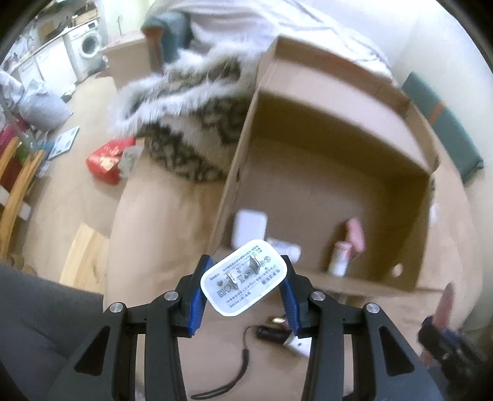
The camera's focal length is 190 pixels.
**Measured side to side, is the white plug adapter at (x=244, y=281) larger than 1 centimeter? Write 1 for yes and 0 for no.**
1

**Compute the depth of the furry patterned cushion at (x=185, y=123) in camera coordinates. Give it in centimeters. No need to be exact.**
24 centimeters

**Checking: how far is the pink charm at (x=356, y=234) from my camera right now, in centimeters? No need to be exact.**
24 centimeters

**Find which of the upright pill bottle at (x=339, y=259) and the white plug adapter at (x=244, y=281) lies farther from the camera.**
The upright pill bottle

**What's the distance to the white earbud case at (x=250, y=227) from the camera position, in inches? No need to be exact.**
10 inches

